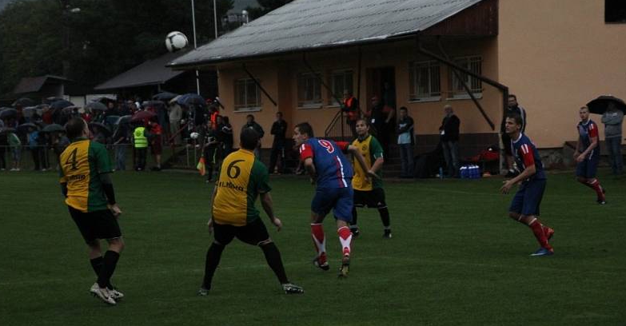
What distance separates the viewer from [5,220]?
2108cm

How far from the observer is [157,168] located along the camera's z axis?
3987 cm

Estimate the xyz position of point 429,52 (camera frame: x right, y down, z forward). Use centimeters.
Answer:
(305, -290, 2911)

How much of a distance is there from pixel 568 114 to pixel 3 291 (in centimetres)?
2107

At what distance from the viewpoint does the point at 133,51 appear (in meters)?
71.5

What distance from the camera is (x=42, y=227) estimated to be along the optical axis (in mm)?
19695

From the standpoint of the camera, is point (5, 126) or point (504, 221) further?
point (5, 126)

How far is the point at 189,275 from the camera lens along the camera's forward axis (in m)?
13.1

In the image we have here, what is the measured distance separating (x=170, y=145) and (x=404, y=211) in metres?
24.4

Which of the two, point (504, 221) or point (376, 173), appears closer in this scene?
point (376, 173)

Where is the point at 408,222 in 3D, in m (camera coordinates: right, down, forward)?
(1.65, 1.03, 19.19)

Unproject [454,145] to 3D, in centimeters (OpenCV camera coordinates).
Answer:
(365, -46, 2874)

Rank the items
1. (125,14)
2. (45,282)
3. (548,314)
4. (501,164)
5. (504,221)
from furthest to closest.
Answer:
(125,14) > (501,164) > (504,221) > (45,282) > (548,314)

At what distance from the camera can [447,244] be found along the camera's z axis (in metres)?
15.8

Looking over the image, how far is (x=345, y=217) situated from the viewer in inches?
509

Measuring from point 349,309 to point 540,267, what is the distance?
348cm

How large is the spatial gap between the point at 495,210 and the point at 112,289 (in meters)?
10.9

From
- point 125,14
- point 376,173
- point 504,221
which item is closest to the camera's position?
point 376,173

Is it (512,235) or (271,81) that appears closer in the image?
(512,235)

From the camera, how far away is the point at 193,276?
42.3 feet

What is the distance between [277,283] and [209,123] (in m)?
23.0

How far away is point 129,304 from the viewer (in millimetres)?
11028

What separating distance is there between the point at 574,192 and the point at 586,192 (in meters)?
0.27
